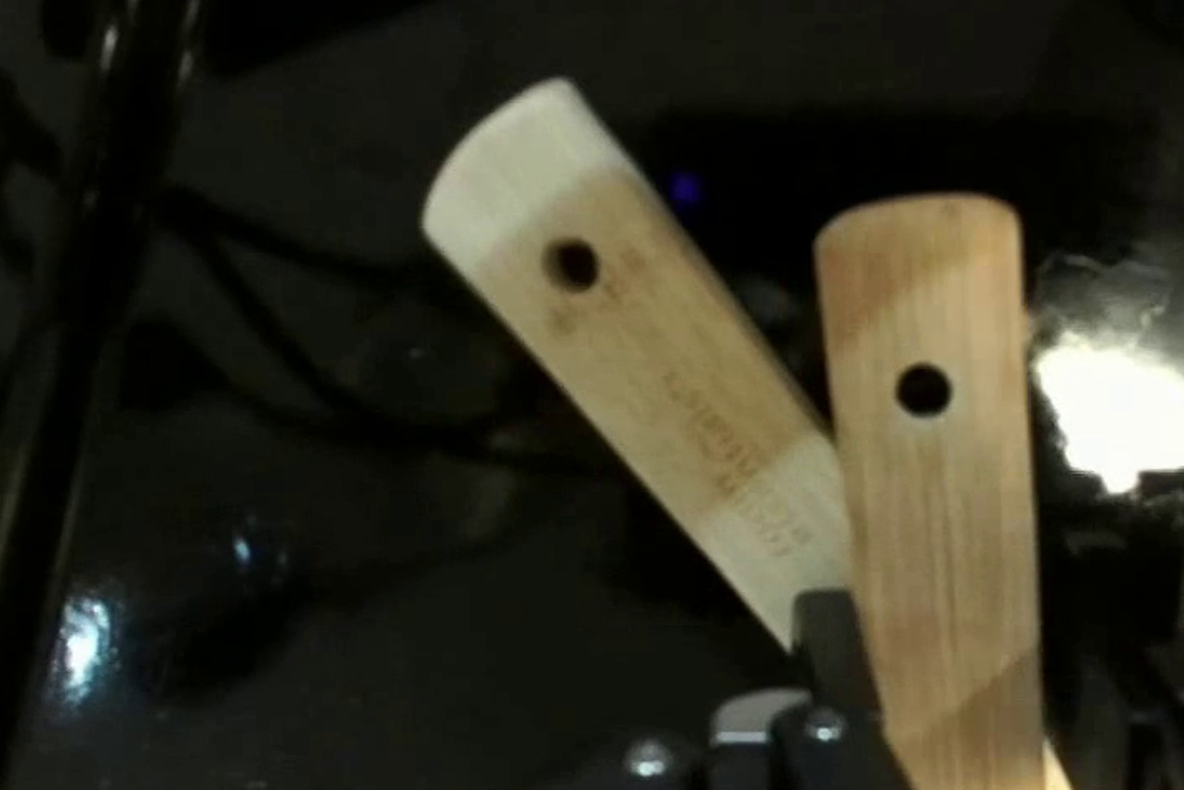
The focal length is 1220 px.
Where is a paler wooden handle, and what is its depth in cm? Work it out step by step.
Location: (554, 228)
Opposite edges: (472, 130), (847, 561)
Size in the image = √((847 - 472)² + (561 - 130)²) = 571 px
Physical size ≈ 7.1 cm
Depth = focal length · physical size / size in the image = 1220 · 7.1 / 571 = 15.2 cm
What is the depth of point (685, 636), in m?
0.18
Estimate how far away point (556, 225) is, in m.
0.15
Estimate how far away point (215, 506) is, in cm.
18.1
